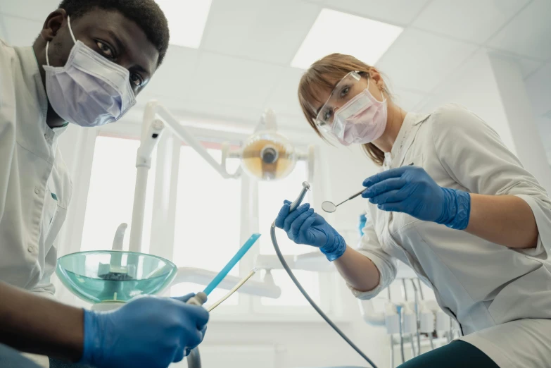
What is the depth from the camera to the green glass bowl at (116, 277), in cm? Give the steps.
Opposite edges: (56, 275), (177, 269)
True size across the line of sight ≈ 26.1 cm
Size in the image = sqrt((177 - 56)^2 + (275 - 269)^2) = 121 px
Focal length ≈ 390 px
Distance from the camera = focal length * true size / size in the image = 390 * 26.1 / 121 = 84.1 cm
